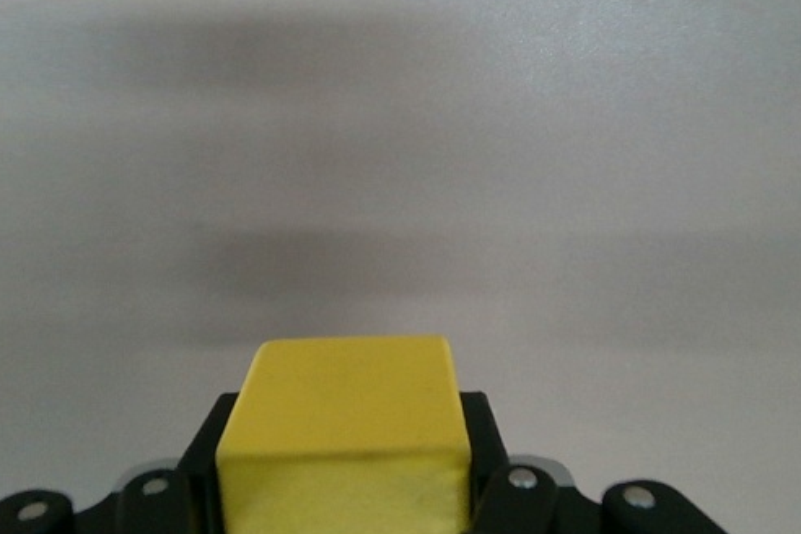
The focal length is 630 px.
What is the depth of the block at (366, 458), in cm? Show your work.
Physical size ≈ 4.8 cm
Endpoints: (217, 458), (471, 458)
Size in pixels = 471 − 217 = 254 px
Depth = focal length × physical size / size in pixels = 630 × 4.8 / 254 = 11.9 cm
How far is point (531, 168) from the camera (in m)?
0.271
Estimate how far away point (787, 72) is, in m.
0.257
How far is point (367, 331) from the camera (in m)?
0.293
